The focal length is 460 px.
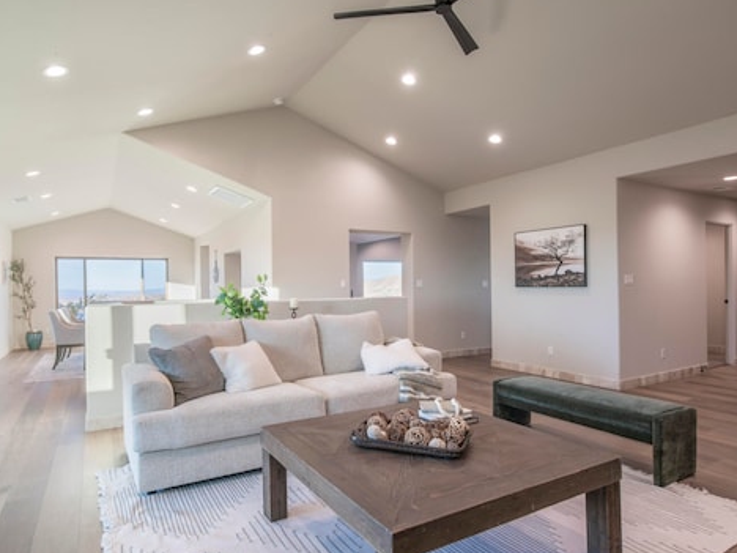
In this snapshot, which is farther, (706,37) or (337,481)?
(706,37)

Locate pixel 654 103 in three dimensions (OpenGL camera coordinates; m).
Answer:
(2.58, 1.57, -4.57)

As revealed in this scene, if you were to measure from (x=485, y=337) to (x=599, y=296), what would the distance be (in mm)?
2844

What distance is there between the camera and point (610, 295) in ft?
17.9

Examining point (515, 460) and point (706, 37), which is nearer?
point (515, 460)

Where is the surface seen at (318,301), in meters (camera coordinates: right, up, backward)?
(-0.50, -0.25, -4.47)

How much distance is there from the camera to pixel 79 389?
16.3 ft

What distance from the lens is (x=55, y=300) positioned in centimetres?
915

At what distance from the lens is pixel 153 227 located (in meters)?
10.4

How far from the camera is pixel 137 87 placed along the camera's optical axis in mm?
3911

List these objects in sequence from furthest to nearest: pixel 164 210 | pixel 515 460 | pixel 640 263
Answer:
pixel 164 210
pixel 640 263
pixel 515 460

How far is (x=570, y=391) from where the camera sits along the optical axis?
3.35m

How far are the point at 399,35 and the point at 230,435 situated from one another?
3.87m

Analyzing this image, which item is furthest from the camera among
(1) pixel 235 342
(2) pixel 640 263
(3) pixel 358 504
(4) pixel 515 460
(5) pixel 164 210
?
(5) pixel 164 210

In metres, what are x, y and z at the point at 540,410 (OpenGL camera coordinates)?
(1.21, -0.96, -3.41)

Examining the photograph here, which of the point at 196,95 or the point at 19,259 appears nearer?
the point at 196,95

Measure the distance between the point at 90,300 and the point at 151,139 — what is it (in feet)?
19.2

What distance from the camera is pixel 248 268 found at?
7248mm

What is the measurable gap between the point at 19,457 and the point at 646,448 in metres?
4.44

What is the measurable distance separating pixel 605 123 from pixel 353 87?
2.72 m

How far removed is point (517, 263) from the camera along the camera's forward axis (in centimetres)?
648

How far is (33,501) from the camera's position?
2354 mm

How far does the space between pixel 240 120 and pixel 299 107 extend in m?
0.86
